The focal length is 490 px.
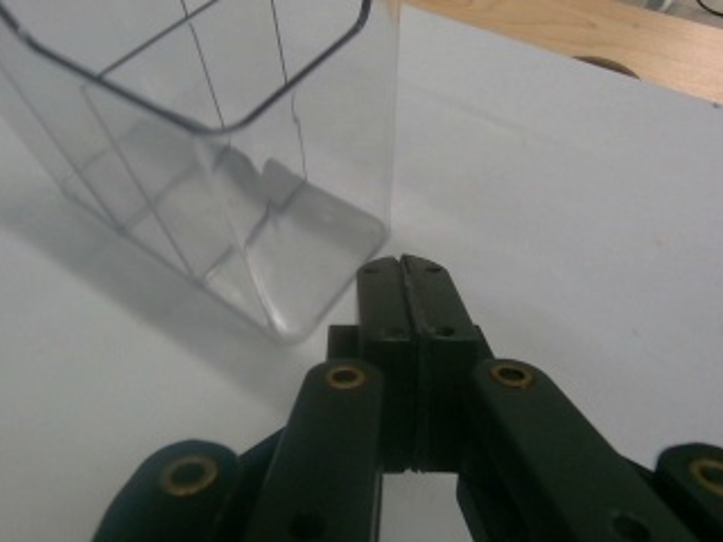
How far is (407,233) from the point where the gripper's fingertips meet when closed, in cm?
7.0

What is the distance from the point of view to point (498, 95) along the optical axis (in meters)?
0.220

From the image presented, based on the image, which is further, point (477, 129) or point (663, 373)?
point (477, 129)

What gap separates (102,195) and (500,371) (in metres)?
0.141

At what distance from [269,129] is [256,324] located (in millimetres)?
74

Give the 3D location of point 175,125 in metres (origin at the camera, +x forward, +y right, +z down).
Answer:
(0.093, -0.036, -0.028)

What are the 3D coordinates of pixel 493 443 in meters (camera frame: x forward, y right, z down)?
(0.064, 0.017, 0.023)

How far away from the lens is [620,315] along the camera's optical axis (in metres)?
0.157

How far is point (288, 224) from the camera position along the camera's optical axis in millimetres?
126

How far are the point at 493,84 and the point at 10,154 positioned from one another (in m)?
0.215

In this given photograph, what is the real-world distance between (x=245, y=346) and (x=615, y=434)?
111 mm

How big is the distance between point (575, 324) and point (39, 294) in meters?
0.179

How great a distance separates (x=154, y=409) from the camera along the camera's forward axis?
142mm

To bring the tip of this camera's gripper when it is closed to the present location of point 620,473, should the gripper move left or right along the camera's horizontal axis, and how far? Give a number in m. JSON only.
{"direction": "right", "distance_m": 0.022}

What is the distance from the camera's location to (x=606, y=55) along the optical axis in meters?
0.265

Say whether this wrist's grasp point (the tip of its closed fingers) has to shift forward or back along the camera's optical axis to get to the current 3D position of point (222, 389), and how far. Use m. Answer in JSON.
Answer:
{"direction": "forward", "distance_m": 0.033}

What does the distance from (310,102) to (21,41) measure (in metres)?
0.069

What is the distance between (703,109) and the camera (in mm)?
211

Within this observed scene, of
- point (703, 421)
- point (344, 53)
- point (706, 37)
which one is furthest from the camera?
point (706, 37)

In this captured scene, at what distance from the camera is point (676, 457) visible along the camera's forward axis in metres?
0.059

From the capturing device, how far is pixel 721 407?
5.52 inches

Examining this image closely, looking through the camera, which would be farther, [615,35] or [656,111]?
[615,35]

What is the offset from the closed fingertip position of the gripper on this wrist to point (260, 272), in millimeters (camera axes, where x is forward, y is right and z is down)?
(15, -33, -8)

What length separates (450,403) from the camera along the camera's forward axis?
0.263 ft

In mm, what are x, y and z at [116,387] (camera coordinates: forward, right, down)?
(147, -74, 35)

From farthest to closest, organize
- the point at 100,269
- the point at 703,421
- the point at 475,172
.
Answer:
the point at 475,172 > the point at 100,269 > the point at 703,421

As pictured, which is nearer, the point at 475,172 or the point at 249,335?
the point at 249,335
